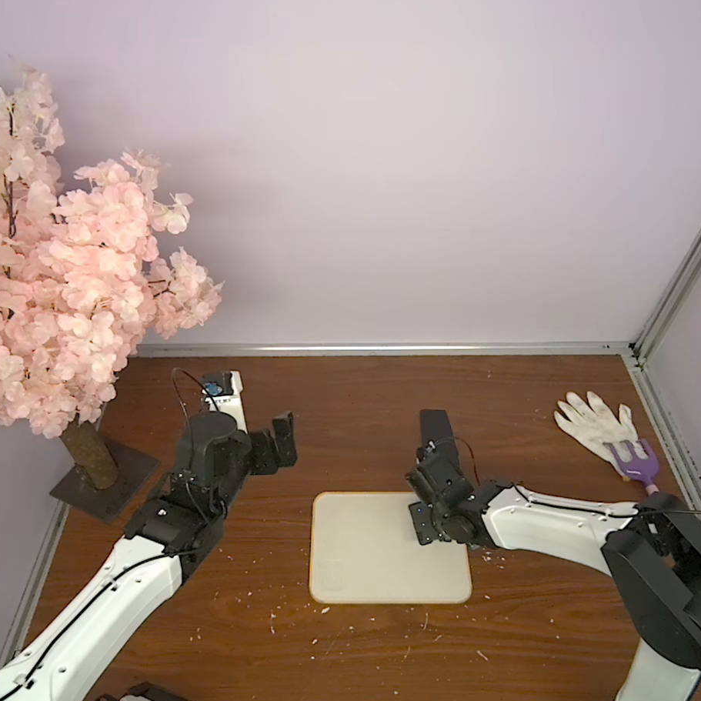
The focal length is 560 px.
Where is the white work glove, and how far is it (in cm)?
(586, 422), 110.3 cm
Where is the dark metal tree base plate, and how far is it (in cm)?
(75, 490), 102.4 cm
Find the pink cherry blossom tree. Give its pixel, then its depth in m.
(65, 272), 0.652 m
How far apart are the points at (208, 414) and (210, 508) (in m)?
0.104
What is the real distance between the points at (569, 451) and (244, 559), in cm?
64.2
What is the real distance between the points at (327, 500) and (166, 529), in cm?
45.4
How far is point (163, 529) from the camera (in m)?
0.566
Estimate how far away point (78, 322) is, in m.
0.610
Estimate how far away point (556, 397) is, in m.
1.143
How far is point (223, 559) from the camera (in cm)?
93.7
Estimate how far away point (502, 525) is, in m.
0.642
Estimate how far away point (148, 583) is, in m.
0.516
